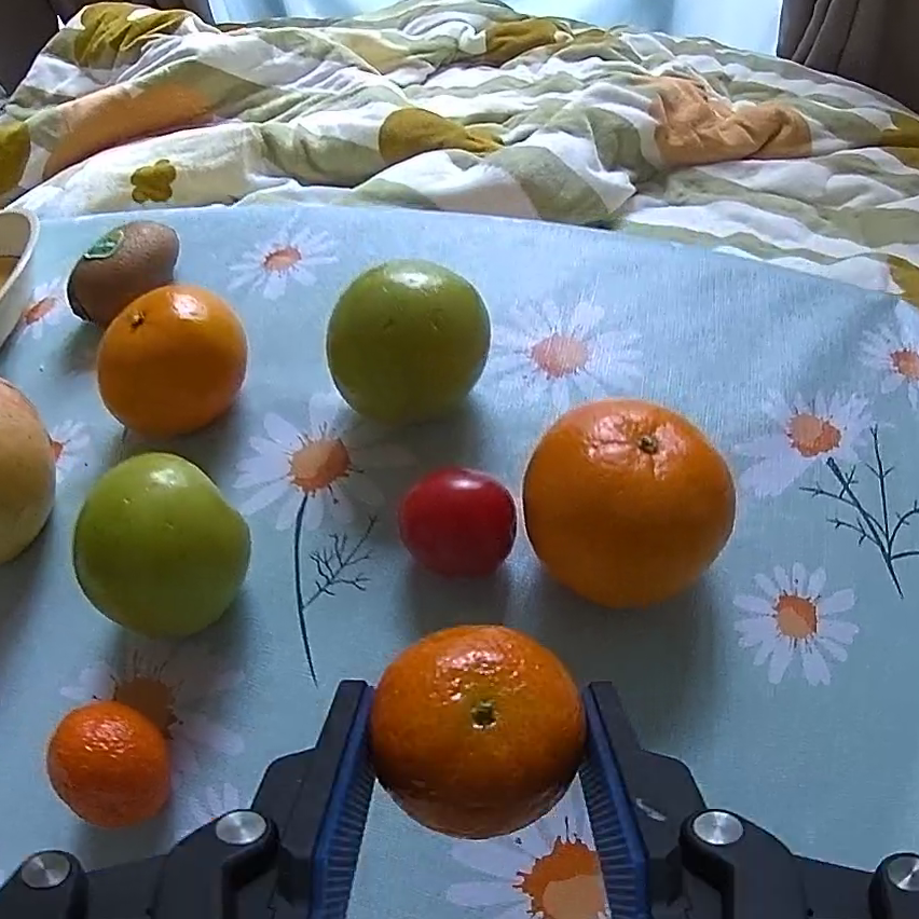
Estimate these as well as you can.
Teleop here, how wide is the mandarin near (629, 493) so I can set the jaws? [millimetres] 56 mm
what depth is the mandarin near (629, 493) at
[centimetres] 15.8 cm
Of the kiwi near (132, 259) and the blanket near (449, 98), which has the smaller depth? The kiwi
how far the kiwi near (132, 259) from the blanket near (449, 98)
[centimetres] 73.0 cm
